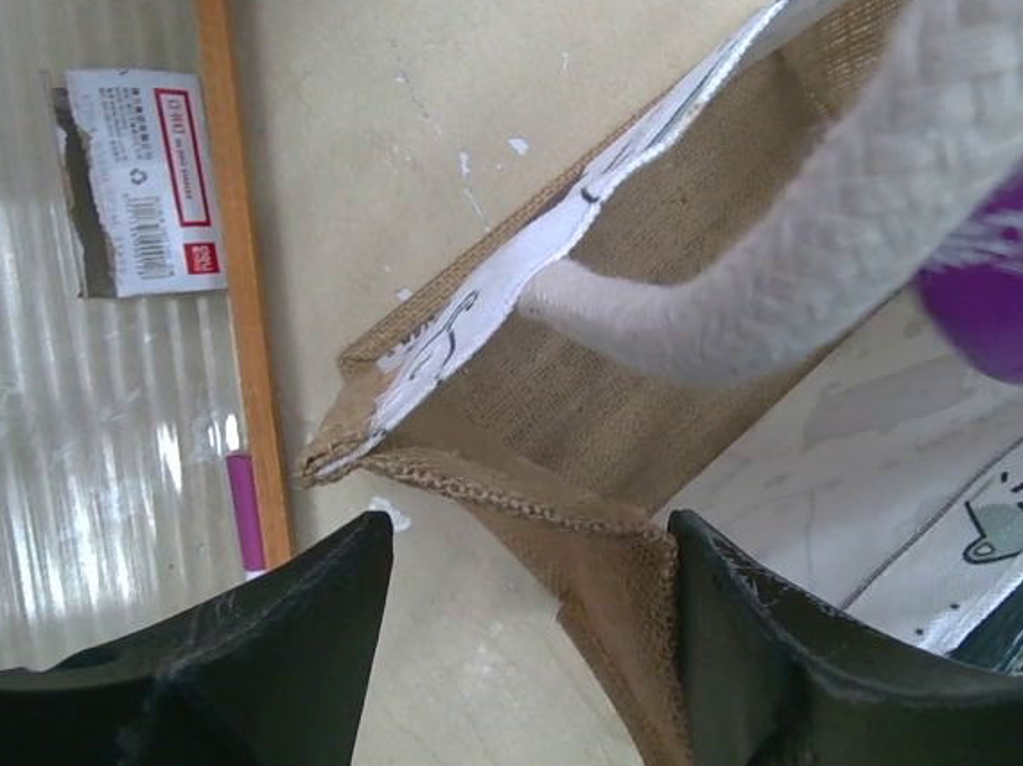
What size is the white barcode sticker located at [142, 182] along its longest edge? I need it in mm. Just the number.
68
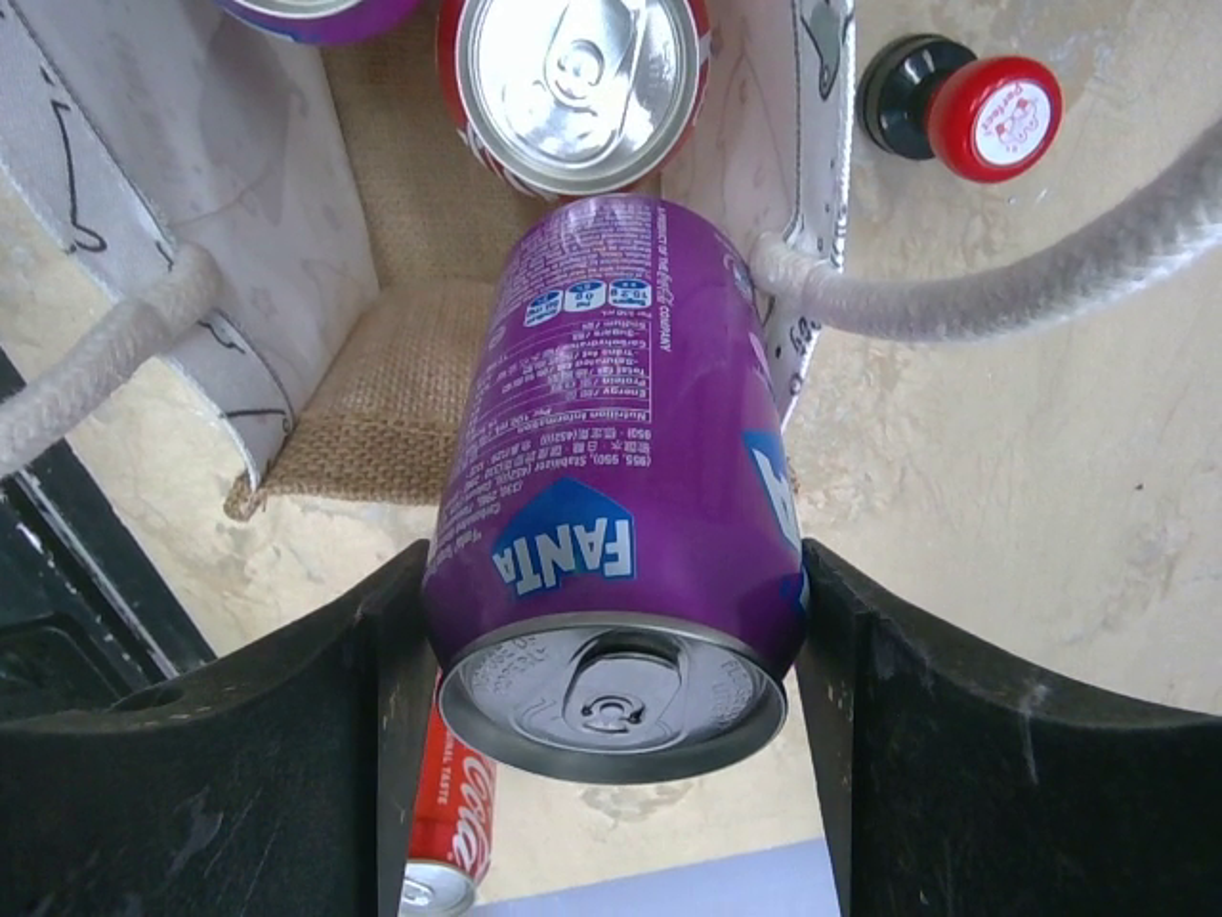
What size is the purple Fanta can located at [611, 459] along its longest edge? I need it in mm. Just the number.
117
